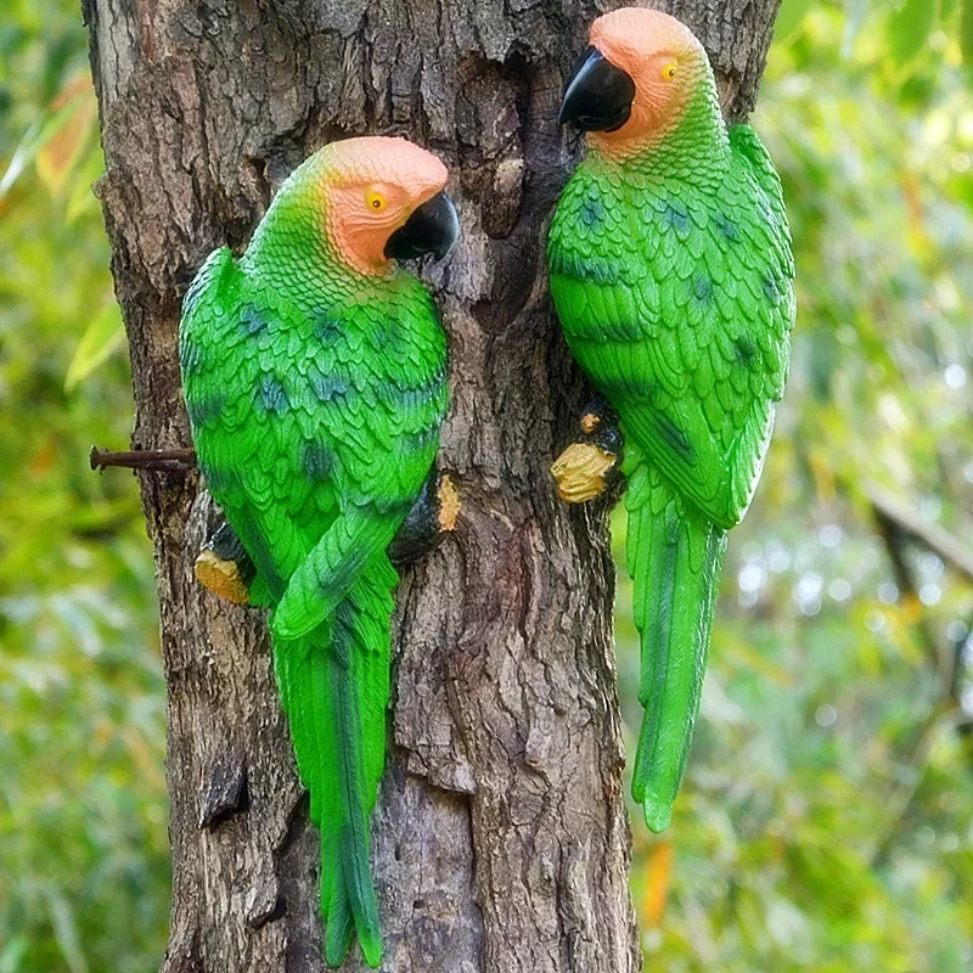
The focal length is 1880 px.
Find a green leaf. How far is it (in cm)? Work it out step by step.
Pixel: (95, 344)
Endpoints: (66, 391), (117, 305)
Apparent span = √((117 - 66)² + (391 - 305)²) = 100 px
True span ≈ 5.4 cm
Depth = focal length · true span / apparent span = 1880 · 5.4 / 100 = 101.5 cm
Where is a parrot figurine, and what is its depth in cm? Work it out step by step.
Pixel: (325, 460)
Endpoints: (325, 150), (331, 965)
Apparent span = √((331 - 325)² + (965 - 150)²) = 815 px
True span ≈ 31.2 cm
Depth = focal length · true span / apparent span = 1880 · 31.2 / 815 = 72.0 cm
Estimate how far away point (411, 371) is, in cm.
72.6
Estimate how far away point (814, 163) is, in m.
1.370
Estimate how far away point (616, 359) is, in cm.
72.5
